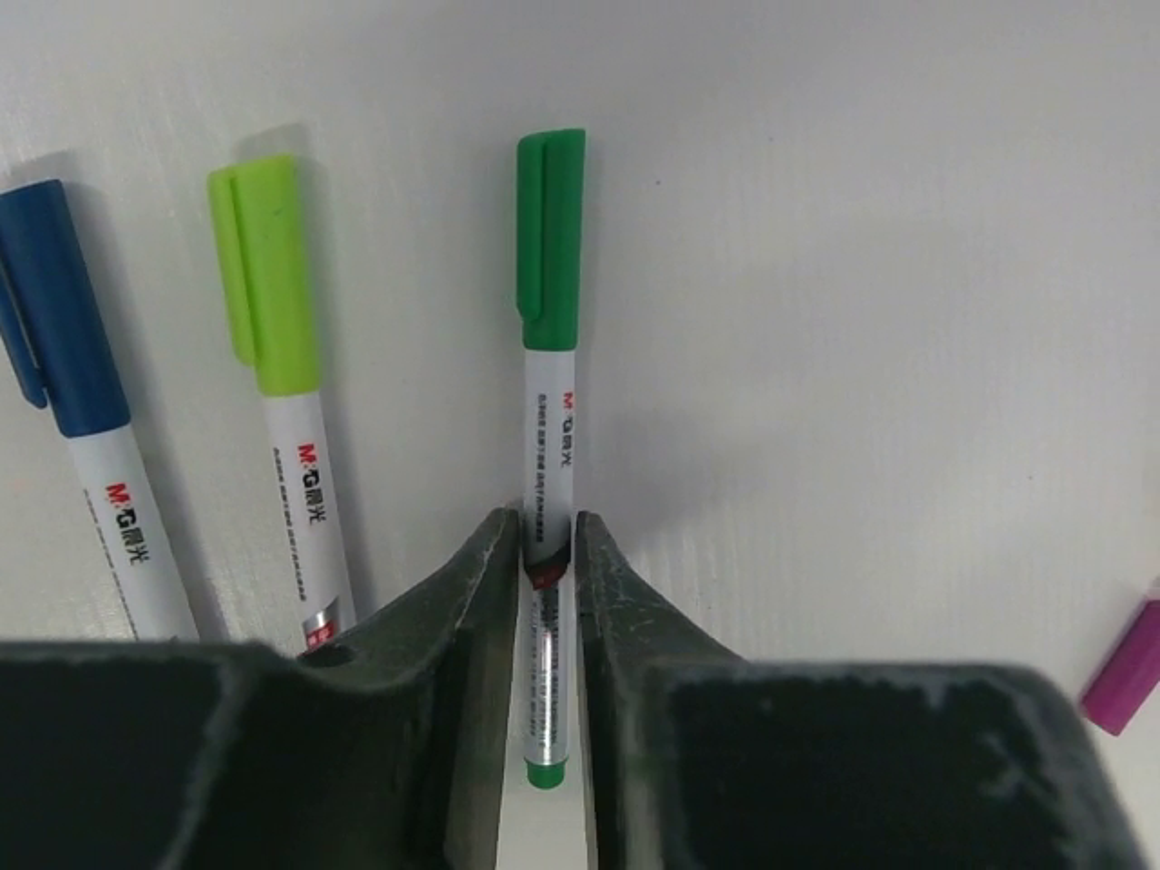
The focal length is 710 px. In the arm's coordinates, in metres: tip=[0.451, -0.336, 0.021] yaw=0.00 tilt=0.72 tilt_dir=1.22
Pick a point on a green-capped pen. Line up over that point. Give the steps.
Green-capped pen: at (548, 388)
Spot straight below the gripper: (576, 520)
Error right in the picture: about -0.007 m
Error up in the picture: about 0.030 m
Picture right, in the arm's axes = (cos(yaw), sin(yaw)) = (cos(0.00), sin(0.00)) = (1.000, 0.000)
Picture up, in the arm's axes = (-sin(yaw), cos(yaw)) = (0.000, 1.000)
Move = error right * picture right + error up * picture up = -0.007 * (1.000, 0.000) + 0.030 * (0.000, 1.000) = (-0.007, 0.030) m
New position = tip + move = (0.451, -0.336) + (-0.007, 0.030) = (0.444, -0.306) m
Length of the move = sqrt((-0.007)^2 + 0.030^2) = 0.031 m
Lined up before the move (within 0.02 m)? 0.031 >= 0.02, so no
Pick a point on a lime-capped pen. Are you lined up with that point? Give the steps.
Lime-capped pen: at (281, 347)
Spot straight below the gripper: (576, 520)
Error right in the picture: about -0.056 m
Error up in the picture: about 0.040 m
Picture right, in the arm's axes = (cos(yaw), sin(yaw)) = (cos(0.00), sin(0.00)) = (1.000, 0.000)
Picture up, in the arm's axes = (-sin(yaw), cos(yaw)) = (0.000, 1.000)
Move = error right * picture right + error up * picture up = -0.056 * (1.000, 0.000) + 0.040 * (0.000, 1.000) = (-0.056, 0.040) m
New position = tip + move = (0.451, -0.336) + (-0.056, 0.040) = (0.395, -0.296) m
Length of the move = sqrt((-0.056)^2 + 0.040^2) = 0.069 m
Lined up (within 0.02 m)? 0.069 >= 0.02, so no
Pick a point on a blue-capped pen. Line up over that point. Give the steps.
Blue-capped pen: at (73, 363)
Spot straight below the gripper: (576, 520)
Error right in the picture: about -0.090 m
Error up in the picture: about 0.038 m
Picture right, in the arm's axes = (cos(yaw), sin(yaw)) = (cos(0.00), sin(0.00)) = (1.000, 0.000)
Picture up, in the arm's axes = (-sin(yaw), cos(yaw)) = (0.000, 1.000)
Move = error right * picture right + error up * picture up = -0.090 * (1.000, 0.000) + 0.038 * (0.000, 1.000) = (-0.090, 0.038) m
New position = tip + move = (0.451, -0.336) + (-0.090, 0.038) = (0.361, -0.298) m
Length of the move = sqrt((-0.090)^2 + 0.038^2) = 0.098 m
Lined up before the move (within 0.02 m)? 0.098 >= 0.02, so no
